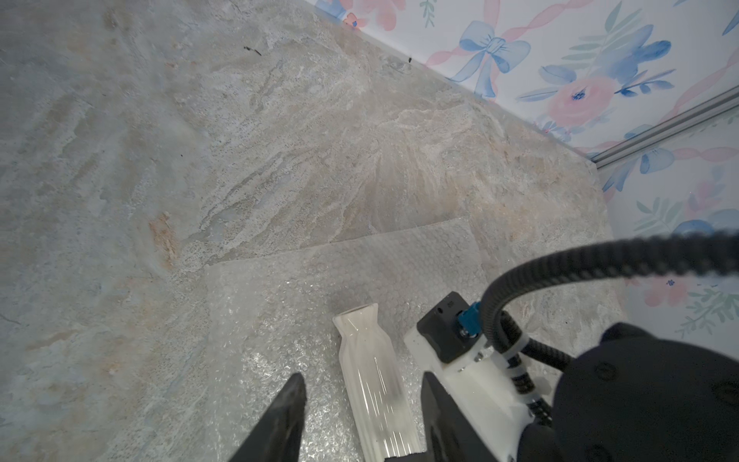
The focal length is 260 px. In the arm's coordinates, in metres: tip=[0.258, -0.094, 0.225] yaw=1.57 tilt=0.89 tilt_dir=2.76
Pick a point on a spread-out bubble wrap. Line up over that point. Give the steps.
Spread-out bubble wrap: at (280, 288)
Spot straight below the gripper: (282, 348)
Gap right in the picture ≈ -0.009 m
Gap up in the picture ≈ 0.060 m
Picture right, in the arm's axes = (cos(yaw), sin(yaw)) = (cos(1.57), sin(1.57)) = (0.001, 1.000)
Picture up, in the arm's axes = (-sin(yaw), cos(yaw)) = (-1.000, 0.001)
Move = gap right × picture right + gap up × picture up = -0.009 × (0.001, 1.000) + 0.060 × (-1.000, 0.001) = (-0.060, -0.009) m
Goal = tip + move = (0.258, -0.094) + (-0.060, -0.009) = (0.198, -0.103) m
Distance to move = √((-0.060)² + (-0.009)²) = 0.061 m
Already lined up (within 0.02 m)? 0.061 ≥ 0.02, so no
